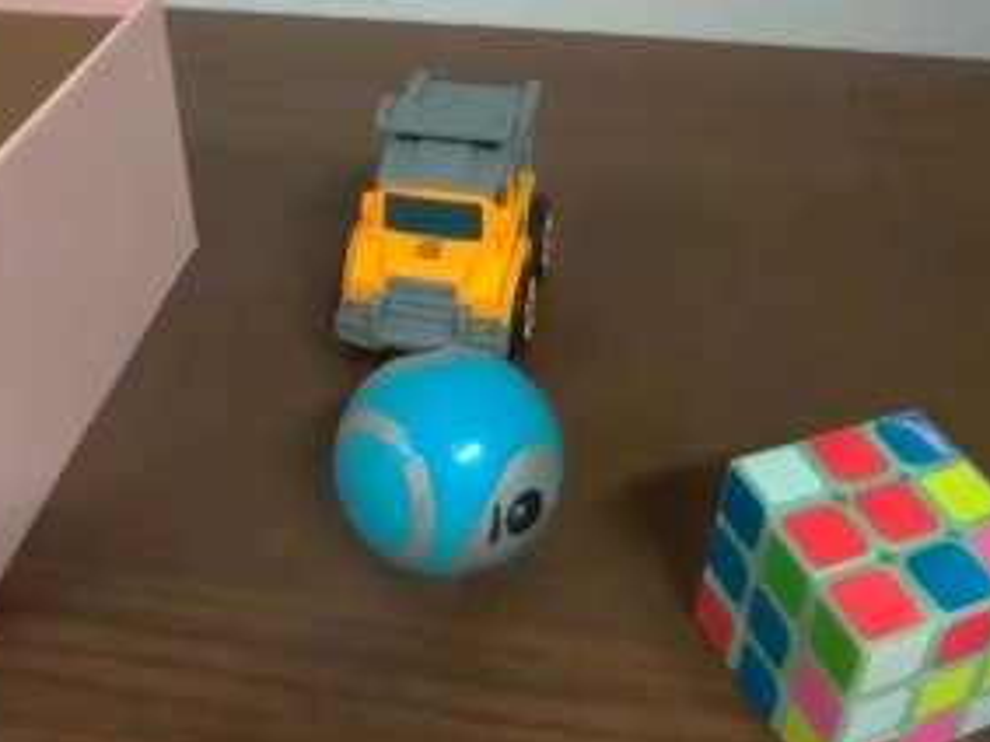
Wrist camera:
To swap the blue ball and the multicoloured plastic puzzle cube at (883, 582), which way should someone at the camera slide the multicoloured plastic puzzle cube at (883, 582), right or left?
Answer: Left
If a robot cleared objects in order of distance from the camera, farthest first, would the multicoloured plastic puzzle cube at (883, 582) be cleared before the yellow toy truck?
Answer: No
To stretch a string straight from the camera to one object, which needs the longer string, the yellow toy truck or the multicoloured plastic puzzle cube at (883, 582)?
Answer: The yellow toy truck
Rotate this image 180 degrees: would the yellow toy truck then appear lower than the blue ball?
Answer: Yes
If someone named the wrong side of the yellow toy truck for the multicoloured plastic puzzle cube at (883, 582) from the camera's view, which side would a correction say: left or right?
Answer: Right
